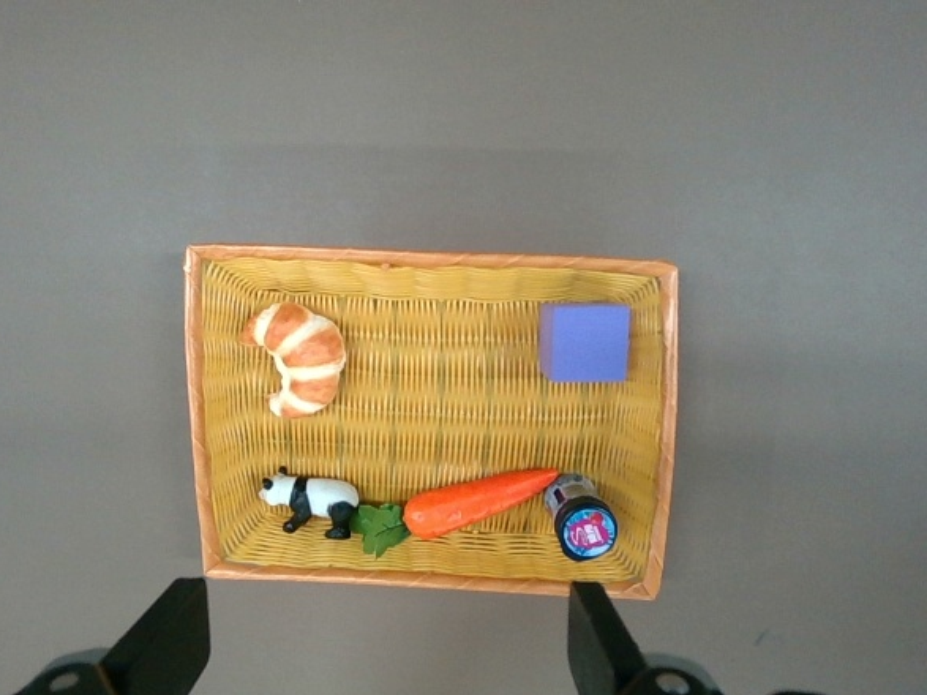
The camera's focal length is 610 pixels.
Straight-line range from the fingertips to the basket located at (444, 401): 40 centimetres.
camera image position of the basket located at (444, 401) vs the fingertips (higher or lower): Higher.
